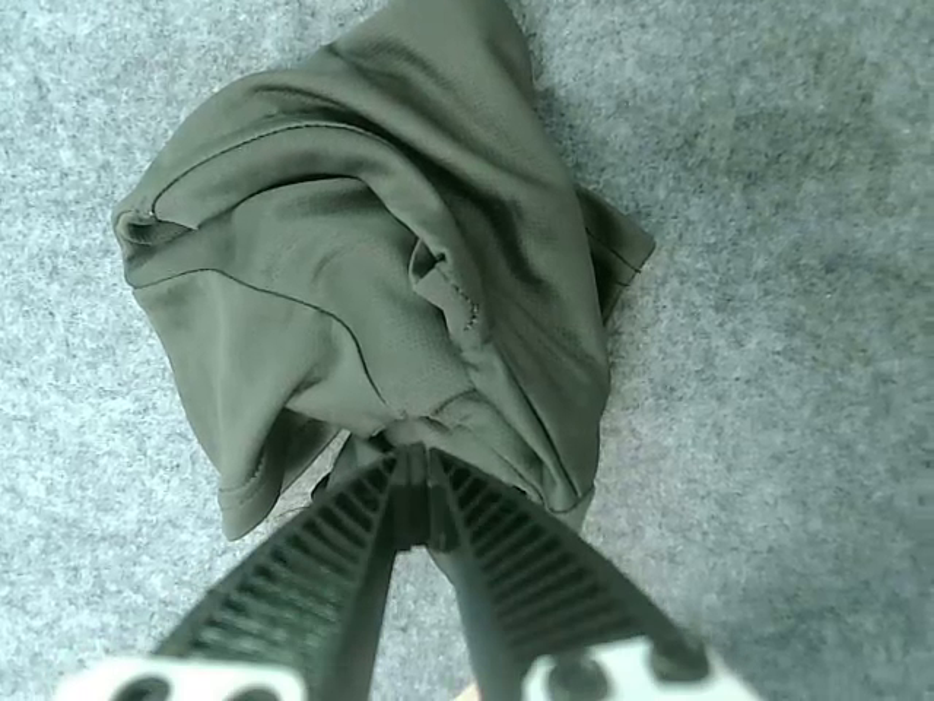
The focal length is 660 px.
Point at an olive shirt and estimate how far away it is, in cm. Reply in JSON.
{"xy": [367, 263], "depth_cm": 18.7}
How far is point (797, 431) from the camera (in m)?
0.233
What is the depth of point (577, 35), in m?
0.214
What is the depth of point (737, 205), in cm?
22.0
